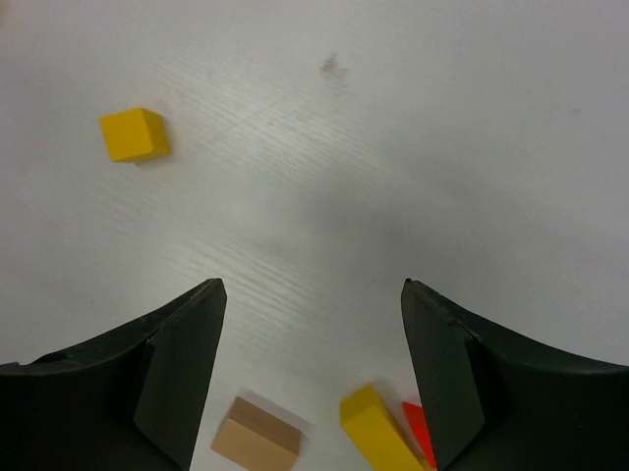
how far away is the red triangle from the gripper's fingertips in x, y and z? use centimetres and camera axes x right, y down, z forward, measuring from the fingertips.
(6.5, 9.8, 8.4)
